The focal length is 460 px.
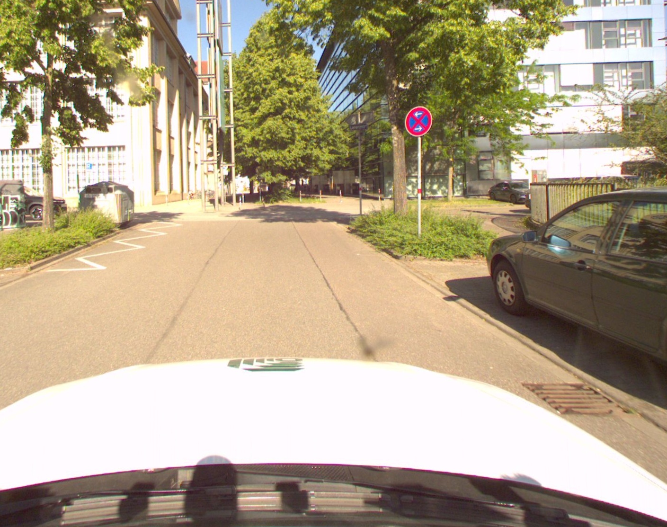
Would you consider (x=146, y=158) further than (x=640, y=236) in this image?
Yes

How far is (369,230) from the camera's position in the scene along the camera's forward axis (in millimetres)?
12369

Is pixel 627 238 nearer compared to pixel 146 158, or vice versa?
pixel 627 238

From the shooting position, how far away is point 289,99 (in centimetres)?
3008

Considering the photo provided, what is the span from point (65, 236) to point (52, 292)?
4.33 m

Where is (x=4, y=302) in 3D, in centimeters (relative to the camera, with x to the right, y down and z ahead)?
(-472, 59, 611)

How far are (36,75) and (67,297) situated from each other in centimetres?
765

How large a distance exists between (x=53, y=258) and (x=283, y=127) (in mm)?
23166

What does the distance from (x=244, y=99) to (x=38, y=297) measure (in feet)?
98.1

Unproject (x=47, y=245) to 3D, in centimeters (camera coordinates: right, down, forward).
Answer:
(-642, -33, 948)

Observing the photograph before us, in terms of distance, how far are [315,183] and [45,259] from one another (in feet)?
219

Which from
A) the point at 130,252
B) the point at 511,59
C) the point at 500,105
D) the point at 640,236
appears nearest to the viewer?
the point at 640,236

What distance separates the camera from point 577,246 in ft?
14.8

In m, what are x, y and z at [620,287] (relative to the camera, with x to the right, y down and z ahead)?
(2.12, 0.14, 3.97)

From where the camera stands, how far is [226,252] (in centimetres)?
1009

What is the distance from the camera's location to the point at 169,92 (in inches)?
1607

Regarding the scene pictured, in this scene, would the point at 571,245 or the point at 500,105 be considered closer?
the point at 571,245

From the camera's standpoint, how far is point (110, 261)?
9.33m

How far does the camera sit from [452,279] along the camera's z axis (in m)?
7.52

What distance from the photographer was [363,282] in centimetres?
733

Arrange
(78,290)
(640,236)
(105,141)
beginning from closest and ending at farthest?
(640,236)
(78,290)
(105,141)

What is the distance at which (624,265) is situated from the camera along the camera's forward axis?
12.9 ft

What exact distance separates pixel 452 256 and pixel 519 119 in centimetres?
2492
